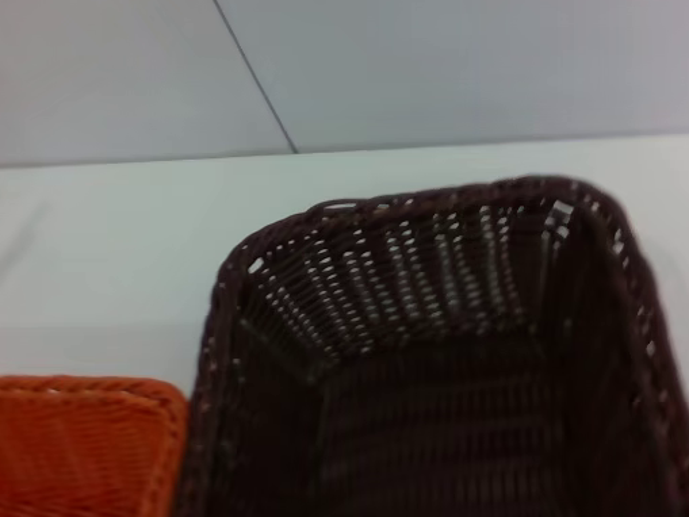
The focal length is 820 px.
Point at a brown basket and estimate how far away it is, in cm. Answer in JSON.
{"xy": [435, 362], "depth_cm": 44.0}
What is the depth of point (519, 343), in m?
0.43
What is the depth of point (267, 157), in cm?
63.9
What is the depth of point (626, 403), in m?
0.33
